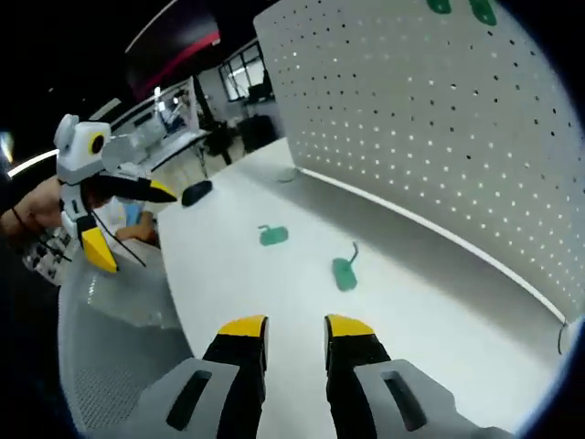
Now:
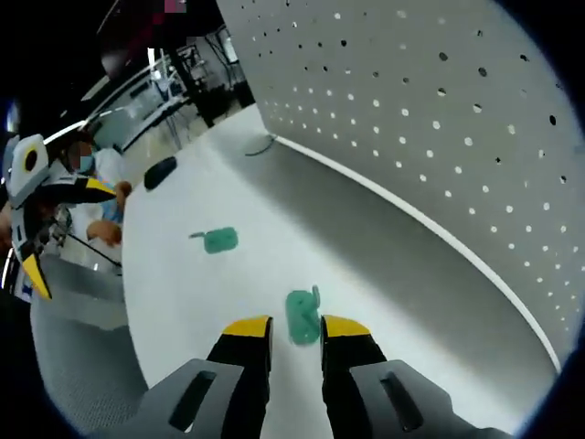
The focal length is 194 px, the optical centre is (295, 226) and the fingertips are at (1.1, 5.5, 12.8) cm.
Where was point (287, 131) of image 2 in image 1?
[312, 164]
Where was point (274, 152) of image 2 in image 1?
[301, 181]
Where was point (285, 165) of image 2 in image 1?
[314, 189]
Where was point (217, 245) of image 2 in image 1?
[270, 239]
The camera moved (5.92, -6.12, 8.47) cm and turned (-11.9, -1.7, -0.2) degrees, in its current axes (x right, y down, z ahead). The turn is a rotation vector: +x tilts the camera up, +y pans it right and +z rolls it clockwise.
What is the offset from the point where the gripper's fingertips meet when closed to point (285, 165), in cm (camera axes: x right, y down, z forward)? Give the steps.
In image 1: (314, 189)
Lens distortion: small
Corrected for the turn = (314, 189) rotated by (11.9, 1.7, 0.2) degrees = (321, 145)
Shift in x = 321 - 285 = 36 px
Pixels from centre = 321 - 295 = 26 px
Depth = (focal length * move right - pixels from centre * move ahead) / shift = (194 * 5.92 - 26 * 8.47) / 36 = (1148.48 - 220.22) / 36 = 928.26 / 36 = 25.8 cm
Right of the camera ≈ -1.4 cm
Down from the camera ≈ -8.4 cm
Offset = (right, down, depth) - fingertips = (-1.4, -8.4, 25.8) - (1.1, 5.5, 12.8) = (-2.5, -13.9, 13.0) cm
Between the fingers? no
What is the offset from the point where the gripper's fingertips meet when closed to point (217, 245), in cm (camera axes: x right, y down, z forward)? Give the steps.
In image 1: (270, 239)
Lens distortion: too large to triangulate
Depth ≈ 20.0 cm
Right of the camera ≈ -8.6 cm
Down from the camera ≈ 2.1 cm
Offset = (right, down, depth) - fingertips = (-8.6, 2.1, 20.0) - (1.1, 5.5, 12.8) = (-9.7, -3.4, 7.2) cm
Between the fingers? no
